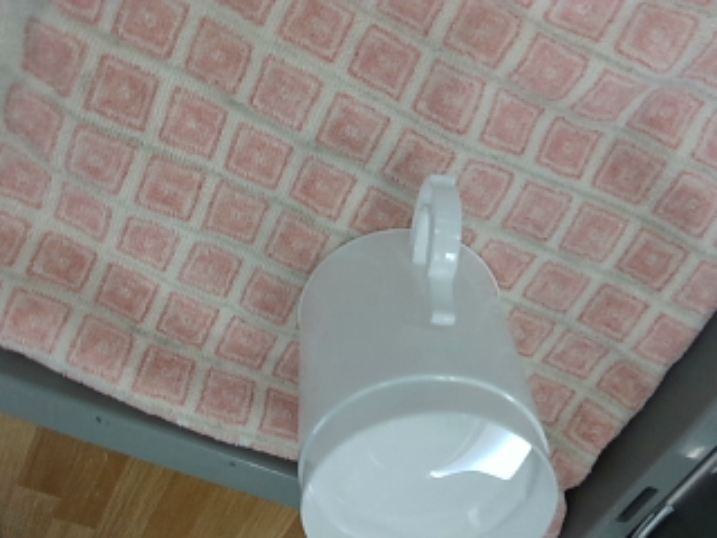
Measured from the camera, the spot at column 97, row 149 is 8.4 inches away.
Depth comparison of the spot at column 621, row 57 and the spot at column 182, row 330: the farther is the spot at column 182, row 330.
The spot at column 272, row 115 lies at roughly 8.2 inches from the camera.
